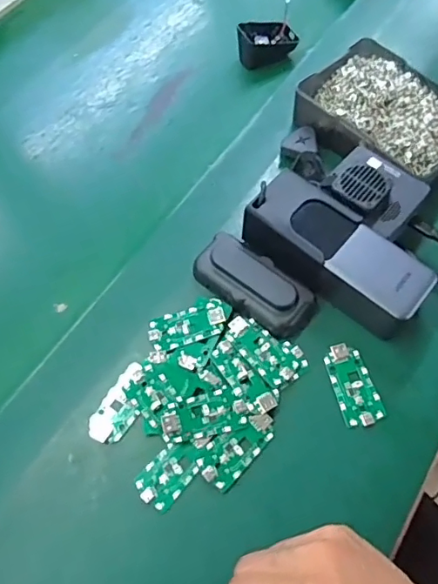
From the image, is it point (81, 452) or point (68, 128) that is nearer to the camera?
point (81, 452)

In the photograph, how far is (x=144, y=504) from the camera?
1.241 ft

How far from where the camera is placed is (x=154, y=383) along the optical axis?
1.339ft

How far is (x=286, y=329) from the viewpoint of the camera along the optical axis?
16.86 inches

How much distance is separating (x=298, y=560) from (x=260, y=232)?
0.251m

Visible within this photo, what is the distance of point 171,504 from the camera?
0.379 metres

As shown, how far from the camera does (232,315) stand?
1.433 feet

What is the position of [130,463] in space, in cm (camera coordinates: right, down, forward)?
(-6.6, 12.7, 39.1)

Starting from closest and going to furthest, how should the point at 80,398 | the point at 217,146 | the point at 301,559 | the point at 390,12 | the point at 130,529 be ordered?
the point at 301,559 < the point at 130,529 < the point at 80,398 < the point at 217,146 < the point at 390,12

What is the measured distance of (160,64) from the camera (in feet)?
1.981

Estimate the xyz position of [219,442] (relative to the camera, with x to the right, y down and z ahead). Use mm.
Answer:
(1, 112, 394)

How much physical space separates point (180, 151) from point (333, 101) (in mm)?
166

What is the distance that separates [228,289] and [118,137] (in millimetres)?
235

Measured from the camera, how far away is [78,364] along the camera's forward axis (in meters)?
0.421

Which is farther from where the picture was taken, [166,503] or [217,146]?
[217,146]

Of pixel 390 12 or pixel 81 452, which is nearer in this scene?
pixel 81 452

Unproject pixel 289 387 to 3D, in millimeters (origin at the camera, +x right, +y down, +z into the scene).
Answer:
(55, 75, 411)

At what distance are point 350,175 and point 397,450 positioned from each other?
0.223m

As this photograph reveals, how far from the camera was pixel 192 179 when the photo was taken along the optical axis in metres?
0.528

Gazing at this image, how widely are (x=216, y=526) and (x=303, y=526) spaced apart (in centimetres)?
6.2

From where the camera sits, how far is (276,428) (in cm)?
40.0

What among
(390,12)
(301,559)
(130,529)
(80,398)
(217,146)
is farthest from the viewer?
(390,12)

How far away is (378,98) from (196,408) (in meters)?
0.350
